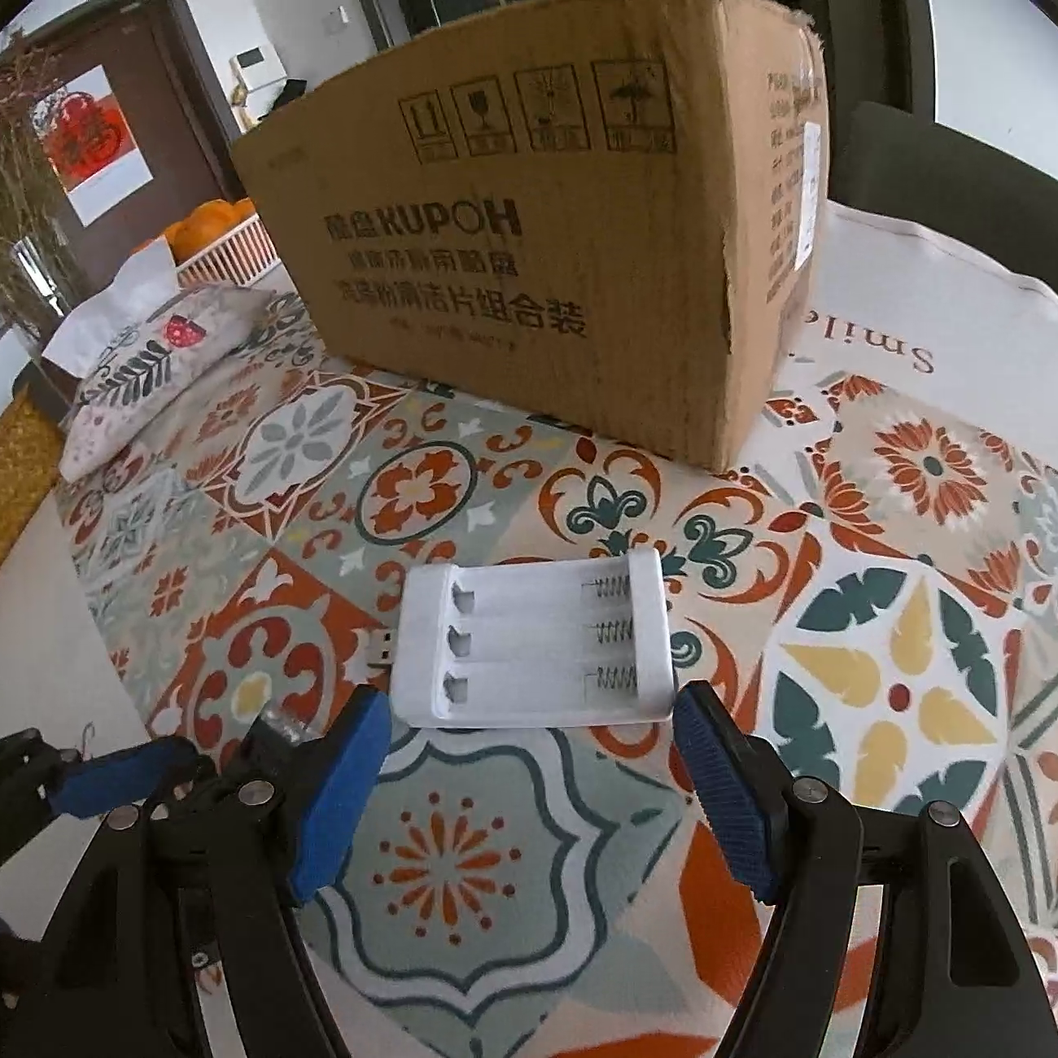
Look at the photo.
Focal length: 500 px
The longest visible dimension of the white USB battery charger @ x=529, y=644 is 7 centimeters.
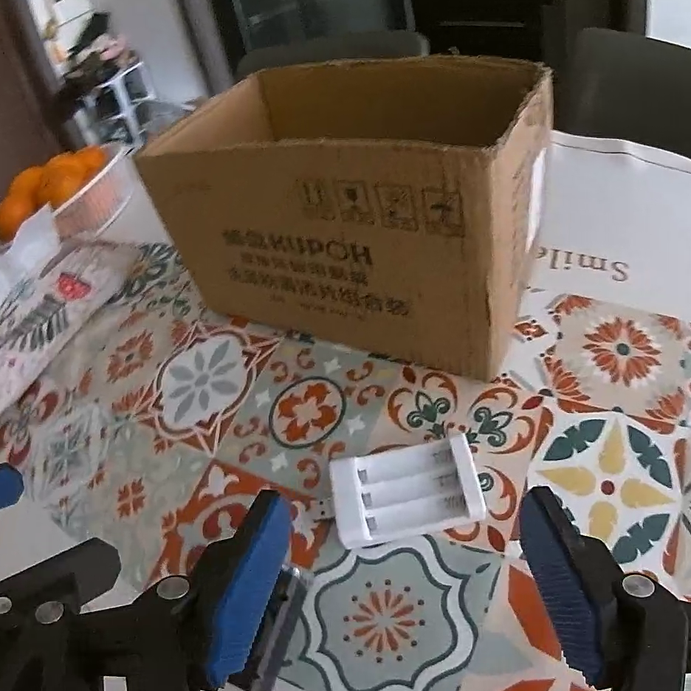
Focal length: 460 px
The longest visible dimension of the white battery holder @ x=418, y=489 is 7 centimeters.
